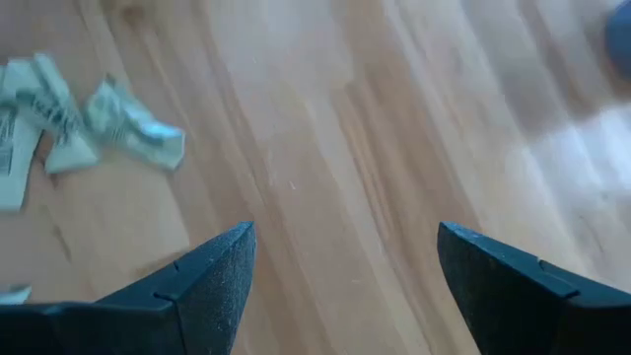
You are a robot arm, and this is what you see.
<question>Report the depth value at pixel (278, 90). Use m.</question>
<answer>0.193 m</answer>
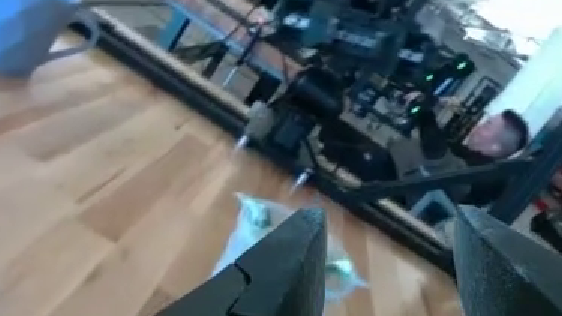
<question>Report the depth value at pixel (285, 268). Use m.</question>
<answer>0.077 m</answer>
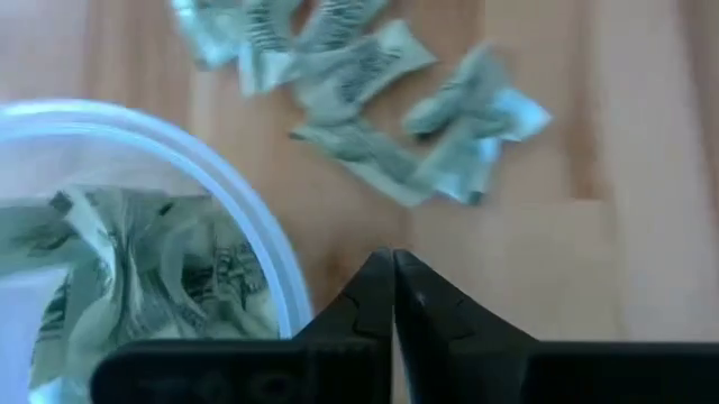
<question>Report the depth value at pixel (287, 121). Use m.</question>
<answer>0.152 m</answer>
